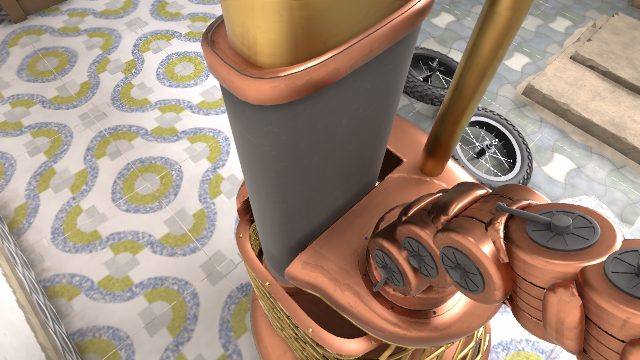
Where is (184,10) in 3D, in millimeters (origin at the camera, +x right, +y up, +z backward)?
(-643, 804, -1784)

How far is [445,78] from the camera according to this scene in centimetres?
157.8

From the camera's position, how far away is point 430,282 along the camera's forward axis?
476 millimetres

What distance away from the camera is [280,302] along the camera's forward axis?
2.268ft

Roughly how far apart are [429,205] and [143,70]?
1467 millimetres

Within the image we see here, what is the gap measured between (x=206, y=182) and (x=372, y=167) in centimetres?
76.4

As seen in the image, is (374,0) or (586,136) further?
(586,136)

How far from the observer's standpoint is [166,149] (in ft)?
4.390

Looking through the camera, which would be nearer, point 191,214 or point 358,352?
point 358,352

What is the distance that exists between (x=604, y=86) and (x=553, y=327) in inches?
61.21

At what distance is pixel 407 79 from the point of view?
4.520 ft

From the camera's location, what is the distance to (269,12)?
0.989ft

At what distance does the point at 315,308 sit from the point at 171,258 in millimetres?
509

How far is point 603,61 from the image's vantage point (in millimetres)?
1511

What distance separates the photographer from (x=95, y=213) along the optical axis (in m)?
1.194

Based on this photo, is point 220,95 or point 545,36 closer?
point 220,95

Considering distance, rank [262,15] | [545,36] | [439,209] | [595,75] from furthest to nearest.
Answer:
[545,36] > [595,75] > [439,209] > [262,15]

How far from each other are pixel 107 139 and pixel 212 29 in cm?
117.5

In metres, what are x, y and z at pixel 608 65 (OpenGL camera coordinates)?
(1.149, 0.456, -1.499)

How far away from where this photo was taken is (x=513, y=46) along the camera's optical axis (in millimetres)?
1705

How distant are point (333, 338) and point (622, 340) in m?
0.460

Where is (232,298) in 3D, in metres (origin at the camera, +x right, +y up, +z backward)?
(-0.247, -0.334, -1.062)

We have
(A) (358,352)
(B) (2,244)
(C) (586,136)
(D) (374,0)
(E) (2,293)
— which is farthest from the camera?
(C) (586,136)
